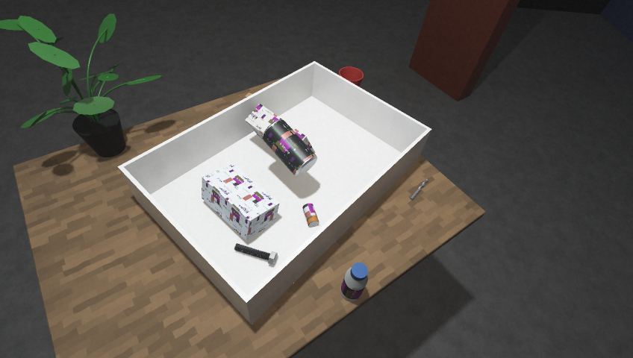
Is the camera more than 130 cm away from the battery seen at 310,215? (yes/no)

No.

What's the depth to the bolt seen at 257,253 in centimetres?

70.3 cm.

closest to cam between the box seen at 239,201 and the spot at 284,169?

The box seen at 239,201.

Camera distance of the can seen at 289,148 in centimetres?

72.8 cm.

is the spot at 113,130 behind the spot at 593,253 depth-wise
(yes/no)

No.

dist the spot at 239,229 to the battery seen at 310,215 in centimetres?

16.1 cm.

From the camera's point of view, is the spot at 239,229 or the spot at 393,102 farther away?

The spot at 393,102.

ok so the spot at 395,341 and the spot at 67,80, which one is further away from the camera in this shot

The spot at 395,341.

